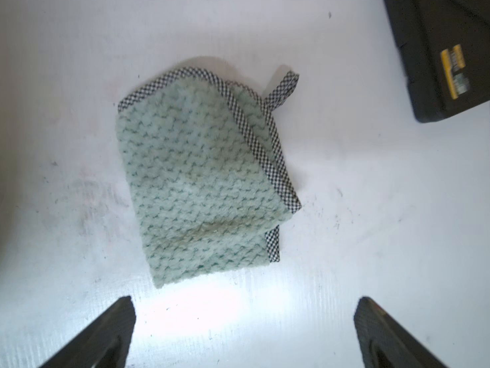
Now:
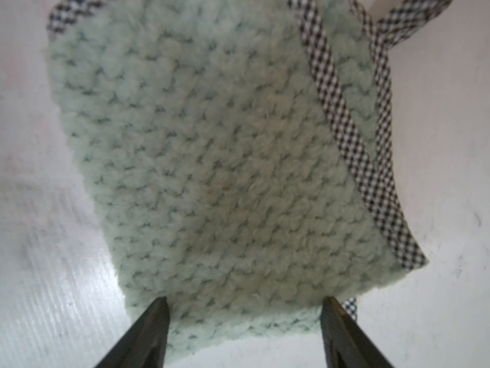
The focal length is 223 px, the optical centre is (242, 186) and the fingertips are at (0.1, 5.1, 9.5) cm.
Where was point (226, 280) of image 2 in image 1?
[200, 227]
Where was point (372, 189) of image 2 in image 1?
[271, 173]
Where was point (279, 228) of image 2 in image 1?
[227, 196]
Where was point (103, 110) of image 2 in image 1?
[140, 139]
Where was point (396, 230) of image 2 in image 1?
[284, 191]
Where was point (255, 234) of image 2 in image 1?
[214, 201]
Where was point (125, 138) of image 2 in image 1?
[149, 152]
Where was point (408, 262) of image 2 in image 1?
[290, 206]
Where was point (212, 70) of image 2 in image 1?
[190, 121]
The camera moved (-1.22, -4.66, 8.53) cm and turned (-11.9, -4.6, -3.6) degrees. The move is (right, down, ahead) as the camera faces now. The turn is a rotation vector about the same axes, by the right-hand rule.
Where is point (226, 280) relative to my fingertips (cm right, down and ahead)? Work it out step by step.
In image 1: (200, 227)
Lens distortion: small
Corrected for the turn = (200, 227) rotated by (11.9, 4.6, 3.6) degrees = (218, 178)
Parallax in y = 178 - 280 = -102 px
Pixels from centre = 178 - 186 = -8 px
Depth = (focal length × move down - pixels from centre × move ahead) / parallax = (223 × (-4.66) - (-8) × 8.53) / (-102) = (-1039.18 - (-68.24)) / (-102) = -970.94 / (-102) = 9.5 cm
Right of the camera ≈ -0.7 cm
Down from the camera ≈ 3.7 cm
From the fingertips = (right, down, depth) - fingertips = (-0.7, 3.7, 9.5) - (0.1, 5.1, 9.5) = (-0.8, -1.4, 0.0) cm
Between the fingers? maybe
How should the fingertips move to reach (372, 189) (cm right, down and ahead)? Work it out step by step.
In image 1: (271, 173)
Lens distortion: small
Corrected for the turn = (271, 173) rotated by (11.9, 4.6, 3.6) degrees = (293, 127)
Parallax in x = 293 - 372 = -79 px
Pixels from centre = 293 - 242 = 51 px
Depth = (focal length × move right - pixels from centre × move ahead) / parallax = (223 × (-1.22) - 51 × 8.53) / (-79) = (-272.06 - 435.03) / (-79) = -707.09 / (-79) = 9.0 cm
Right of the camera = (x - centre x) × depth / focal length = (372 - 242) × 9.0 / 223 = 5.2 cm
Down from the camera = (y - centre y) × depth / focal length = (189 - 186) × 9.0 / 223 = 0.1 cm
From the fingertips = (right, down, depth) - fingertips = (5.2, 0.1, 9.0) - (0.1, 5.1, 9.5) = (5.1, -5.0, -0.5) cm
Between the fingers? no
